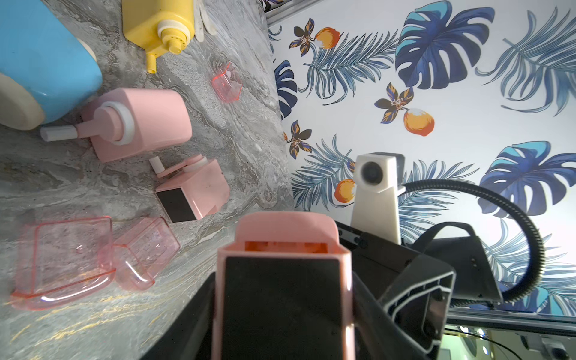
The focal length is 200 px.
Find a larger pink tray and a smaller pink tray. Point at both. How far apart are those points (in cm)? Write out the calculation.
Larger pink tray: pixel (64, 253), depth ≈ 17.6 cm
Smaller pink tray: pixel (145, 250), depth ≈ 21.0 cm
Gap in the image plane ≈ 4.8 cm
Depth gap = 21.0 - 17.6 = 3.4 cm
Distance = √(gap in the image plane² + depth gap²) = √(4.8² + 3.4²) = 5.9 cm
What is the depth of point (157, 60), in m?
0.287
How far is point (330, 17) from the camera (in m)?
0.710
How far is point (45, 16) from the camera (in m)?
0.143
